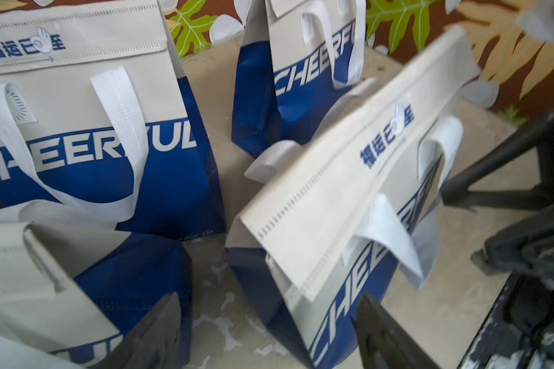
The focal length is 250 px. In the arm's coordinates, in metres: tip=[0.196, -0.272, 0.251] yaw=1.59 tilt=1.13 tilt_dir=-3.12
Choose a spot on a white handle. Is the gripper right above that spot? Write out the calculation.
White handle: pixel (112, 85)
Going straight down, the gripper lands at: (272, 353)
Gap right in the image ≈ -0.118 m
Gap up in the image ≈ 0.146 m
Image right, in the arm's axes = (cos(yaw), sin(yaw)) = (cos(1.59), sin(1.59)) = (-0.019, 1.000)
Image up, in the arm's axes = (-sin(yaw), cos(yaw)) = (-1.000, -0.019)
Move = gap right · image right + gap up · image up = -0.118 · (-0.019, 1.000) + 0.146 · (-1.000, -0.019) = (-0.144, -0.121) m
New position = tip + move = (0.196, -0.272) + (-0.144, -0.121) = (0.052, -0.393) m
Length of the move = √((-0.144)² + (-0.121)²) = 0.188 m
Lined up (within 0.02 m)? 0.188 ≥ 0.02, so no
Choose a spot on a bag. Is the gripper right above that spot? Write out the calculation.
Bag: pixel (307, 11)
Going straight down, the gripper lands at: (272, 353)
Gap right in the image ≈ 0.043 m
Gap up in the image ≈ 0.268 m
Image right, in the arm's axes = (cos(yaw), sin(yaw)) = (cos(1.59), sin(1.59)) = (-0.019, 1.000)
Image up, in the arm's axes = (-sin(yaw), cos(yaw)) = (-1.000, -0.019)
Move = gap right · image right + gap up · image up = 0.043 · (-0.019, 1.000) + 0.268 · (-1.000, -0.019) = (-0.269, 0.038) m
New position = tip + move = (0.196, -0.272) + (-0.269, 0.038) = (-0.073, -0.234) m
Length of the move = √((-0.269)² + 0.038²) = 0.272 m
Lined up (within 0.02 m)? 0.272 ≥ 0.02, so no
